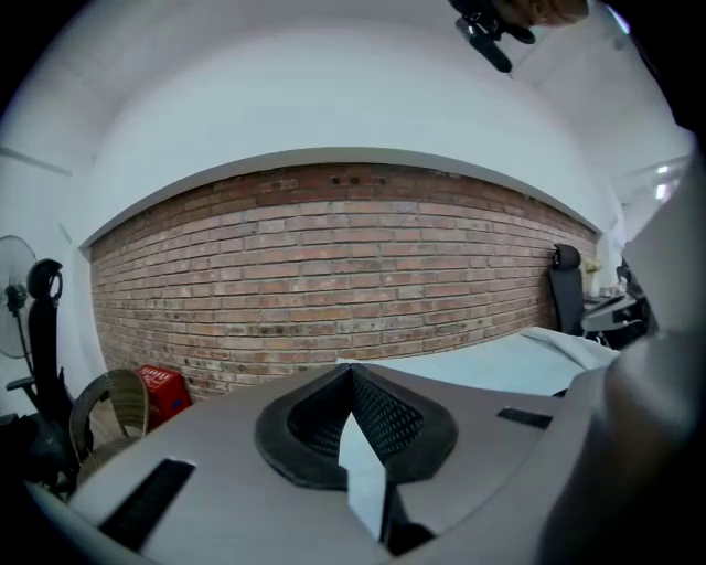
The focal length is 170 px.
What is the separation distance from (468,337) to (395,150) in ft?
2.810

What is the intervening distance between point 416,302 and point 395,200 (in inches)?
16.91

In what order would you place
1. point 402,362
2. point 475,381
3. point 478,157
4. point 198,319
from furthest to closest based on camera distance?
point 198,319 → point 478,157 → point 402,362 → point 475,381

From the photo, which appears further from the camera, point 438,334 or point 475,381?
point 438,334

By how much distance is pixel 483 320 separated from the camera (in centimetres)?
68.0

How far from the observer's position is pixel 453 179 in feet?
2.068

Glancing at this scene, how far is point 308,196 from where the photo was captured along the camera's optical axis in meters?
0.602

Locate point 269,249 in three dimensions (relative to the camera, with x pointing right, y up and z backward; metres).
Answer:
(-0.305, 0.133, -0.605)

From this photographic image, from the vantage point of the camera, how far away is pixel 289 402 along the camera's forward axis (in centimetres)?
6.2

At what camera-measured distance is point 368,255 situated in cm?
62.9

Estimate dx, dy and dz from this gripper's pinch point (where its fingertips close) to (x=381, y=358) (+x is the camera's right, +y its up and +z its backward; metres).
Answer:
(0.129, -0.256, -0.544)

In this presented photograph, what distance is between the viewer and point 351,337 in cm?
64.1

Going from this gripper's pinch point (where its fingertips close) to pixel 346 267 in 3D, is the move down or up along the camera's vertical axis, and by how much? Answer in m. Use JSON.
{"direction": "up", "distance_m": 0.116}

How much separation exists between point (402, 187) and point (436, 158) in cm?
17.8

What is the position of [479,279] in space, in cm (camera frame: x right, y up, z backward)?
(61.7, 2.1, -66.6)

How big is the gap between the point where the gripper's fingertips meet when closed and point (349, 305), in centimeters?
52.5

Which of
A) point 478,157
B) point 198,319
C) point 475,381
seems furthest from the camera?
point 198,319

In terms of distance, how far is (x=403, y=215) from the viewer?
62.8 cm

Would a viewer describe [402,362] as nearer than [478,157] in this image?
Yes

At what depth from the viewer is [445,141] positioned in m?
0.479

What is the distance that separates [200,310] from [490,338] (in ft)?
4.641

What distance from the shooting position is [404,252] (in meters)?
0.637

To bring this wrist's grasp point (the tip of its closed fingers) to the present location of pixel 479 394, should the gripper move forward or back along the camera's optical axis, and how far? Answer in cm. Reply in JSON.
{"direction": "back", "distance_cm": 5.3}

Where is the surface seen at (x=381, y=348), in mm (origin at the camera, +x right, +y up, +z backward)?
(135, -264, -652)

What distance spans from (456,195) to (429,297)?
48.9 cm

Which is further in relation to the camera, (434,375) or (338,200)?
(338,200)

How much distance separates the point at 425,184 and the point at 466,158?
0.205 meters
